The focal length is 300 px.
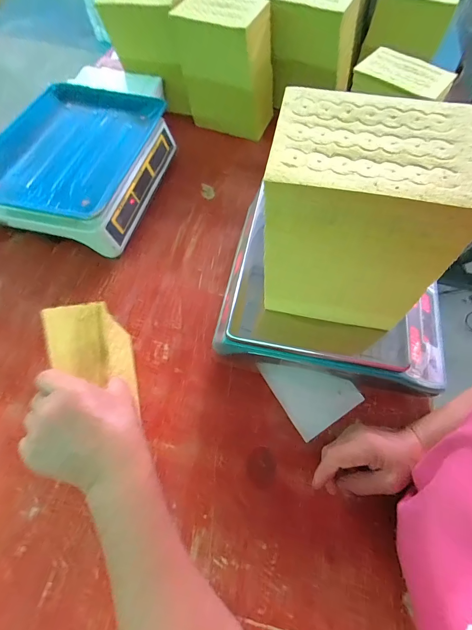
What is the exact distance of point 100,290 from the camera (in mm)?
528

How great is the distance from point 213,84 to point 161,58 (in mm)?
113

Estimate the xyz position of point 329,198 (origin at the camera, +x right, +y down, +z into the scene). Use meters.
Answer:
(0.068, -0.085, 0.217)

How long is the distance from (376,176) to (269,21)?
60.7cm

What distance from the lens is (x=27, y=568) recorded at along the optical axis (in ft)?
1.19

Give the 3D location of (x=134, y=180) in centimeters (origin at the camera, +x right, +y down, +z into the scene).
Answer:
(-18.1, -24.3, 55.4)

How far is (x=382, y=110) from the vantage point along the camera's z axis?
0.24 meters

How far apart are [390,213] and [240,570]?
0.41 m

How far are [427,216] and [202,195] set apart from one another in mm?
496

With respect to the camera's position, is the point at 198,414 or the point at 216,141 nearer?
the point at 198,414

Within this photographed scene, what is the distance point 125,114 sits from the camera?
0.58 metres

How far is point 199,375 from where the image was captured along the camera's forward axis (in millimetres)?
458

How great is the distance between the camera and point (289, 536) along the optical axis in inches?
14.67

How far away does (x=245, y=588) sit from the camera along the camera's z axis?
0.35 meters

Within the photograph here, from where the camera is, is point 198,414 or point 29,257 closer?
point 198,414

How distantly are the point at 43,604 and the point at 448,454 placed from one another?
45.2cm

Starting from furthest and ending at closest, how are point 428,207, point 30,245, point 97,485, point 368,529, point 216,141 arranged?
point 216,141 > point 30,245 > point 368,529 > point 97,485 > point 428,207

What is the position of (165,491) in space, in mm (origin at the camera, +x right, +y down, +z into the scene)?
(-88, 223, 393)

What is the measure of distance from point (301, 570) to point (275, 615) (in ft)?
0.17

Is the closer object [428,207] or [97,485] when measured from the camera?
[428,207]

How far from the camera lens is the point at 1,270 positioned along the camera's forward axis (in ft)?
1.76

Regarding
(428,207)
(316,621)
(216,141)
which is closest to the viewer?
(428,207)

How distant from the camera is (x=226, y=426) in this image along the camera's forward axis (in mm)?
426
